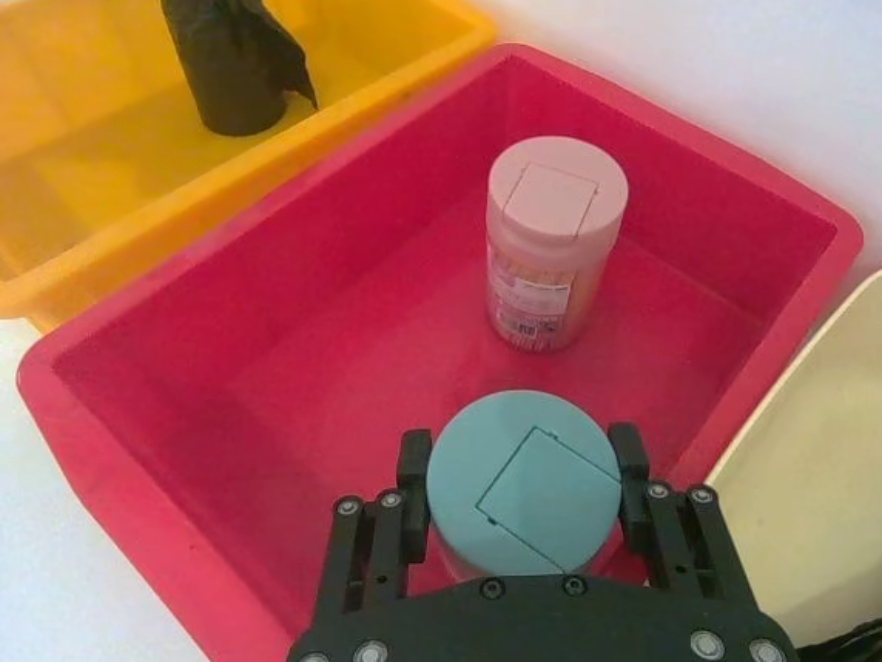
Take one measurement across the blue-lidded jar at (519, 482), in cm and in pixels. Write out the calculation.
True span ≈ 4.5 cm
Endpoints: (426, 482), (620, 482)
Span in pixels = 620 - 426 = 194 px
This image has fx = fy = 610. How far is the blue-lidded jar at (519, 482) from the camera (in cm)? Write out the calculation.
Distance = focal length * true span / span in pixels = 610 * 4.5 / 194 = 14.1 cm
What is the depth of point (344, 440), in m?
0.241
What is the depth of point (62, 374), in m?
0.183
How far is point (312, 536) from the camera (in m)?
0.221
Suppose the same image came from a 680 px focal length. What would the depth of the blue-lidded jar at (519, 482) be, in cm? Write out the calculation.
Distance = focal length * true span / span in pixels = 680 * 4.5 / 194 = 15.8 cm
